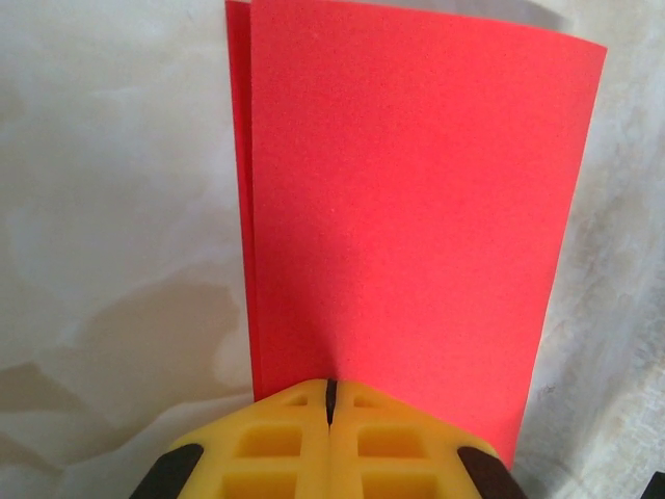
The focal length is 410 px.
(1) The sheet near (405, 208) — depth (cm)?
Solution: 8.5
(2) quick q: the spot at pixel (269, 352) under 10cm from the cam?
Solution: yes
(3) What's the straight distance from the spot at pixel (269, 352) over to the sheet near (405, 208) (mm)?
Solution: 40
